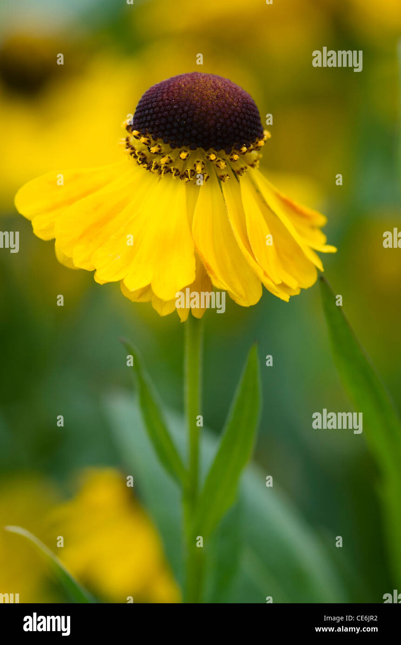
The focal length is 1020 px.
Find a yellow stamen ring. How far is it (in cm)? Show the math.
Location: (191, 159)
Edges: (127, 151), (258, 163)
Size in pixels = sqrt((258 - 127)^2 + (163 - 151)^2) = 132 px
Real size: about 2.0 cm
Depth = focal length * real size / size in pixels = 1020 * 2.0 / 132 = 15.5 cm
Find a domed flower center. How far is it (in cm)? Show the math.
Location: (195, 127)
Edges: (126, 127), (266, 132)
Size in pixels = sqrt((266 - 126)^2 + (132 - 127)^2) = 140 px
Real size: about 2.1 cm
Depth = focal length * real size / size in pixels = 1020 * 2.1 / 140 = 15.3 cm
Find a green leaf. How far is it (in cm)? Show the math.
Location: (256, 524)
Edges: (104, 402), (372, 601)
Size in pixels = sqrt((372 - 104)^2 + (601 - 402)^2) = 334 px
Real size: about 6.6 cm
Depth = focal length * real size / size in pixels = 1020 * 6.6 / 334 = 20.2 cm
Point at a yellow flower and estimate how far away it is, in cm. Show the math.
Location: (180, 203)
Edges: (21, 188), (323, 222)
Size in pixels = sqrt((323 - 21)^2 + (222 - 188)^2) = 304 px
Real size: about 4.5 cm
Depth = focal length * real size / size in pixels = 1020 * 4.5 / 304 = 15.1 cm
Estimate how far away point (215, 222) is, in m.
0.148
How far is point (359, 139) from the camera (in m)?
0.264
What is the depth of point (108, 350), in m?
0.269
